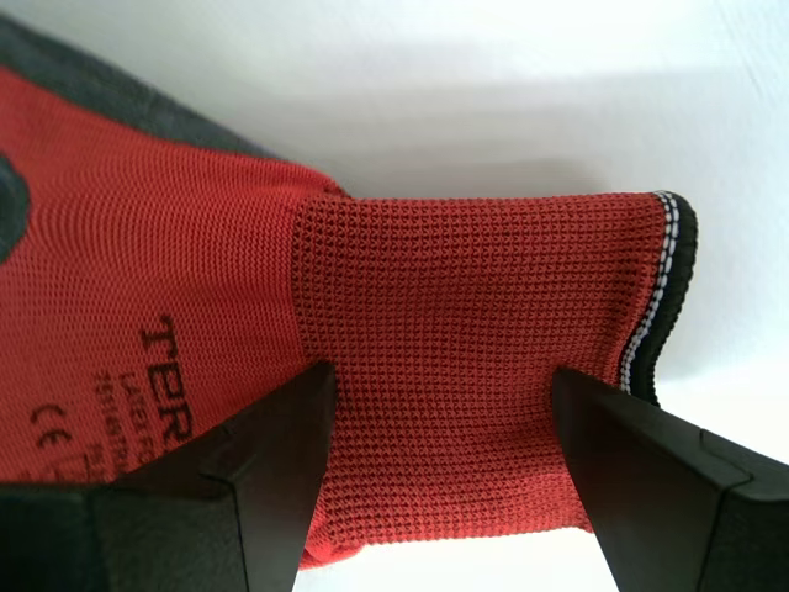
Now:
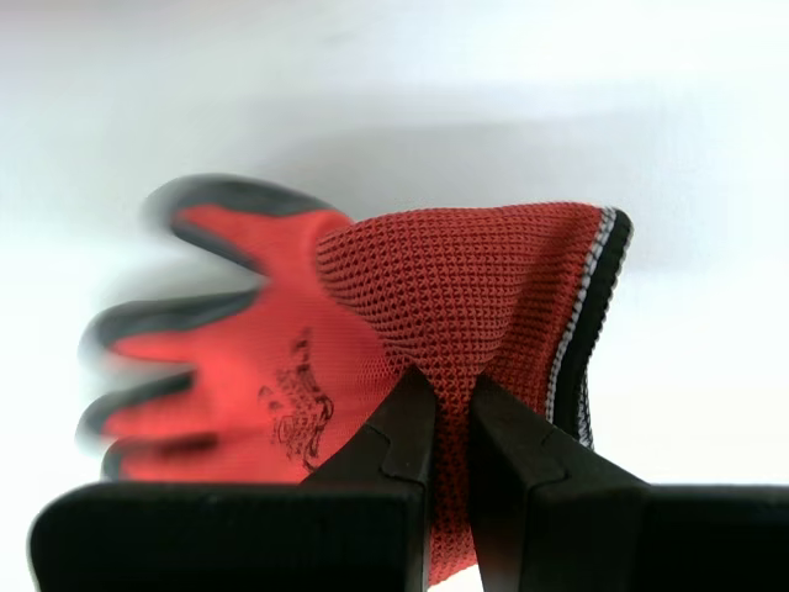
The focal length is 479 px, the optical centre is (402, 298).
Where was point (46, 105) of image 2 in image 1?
out of view
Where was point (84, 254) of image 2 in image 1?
out of view
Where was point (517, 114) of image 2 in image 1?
out of view
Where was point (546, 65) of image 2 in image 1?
out of view
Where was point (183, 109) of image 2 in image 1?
out of view
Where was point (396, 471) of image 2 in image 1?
on the gripper
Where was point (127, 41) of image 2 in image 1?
out of view
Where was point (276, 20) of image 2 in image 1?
out of view
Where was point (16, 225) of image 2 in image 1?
out of view
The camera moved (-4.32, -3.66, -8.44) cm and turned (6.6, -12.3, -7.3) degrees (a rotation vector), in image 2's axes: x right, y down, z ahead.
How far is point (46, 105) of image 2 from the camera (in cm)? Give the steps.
Same point in image 1: out of view, so can't triangulate
Estimated depth ~ 22.6 cm
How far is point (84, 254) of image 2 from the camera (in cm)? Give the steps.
Same point in image 1: out of view, so can't triangulate
Estimated depth ~ 22.4 cm
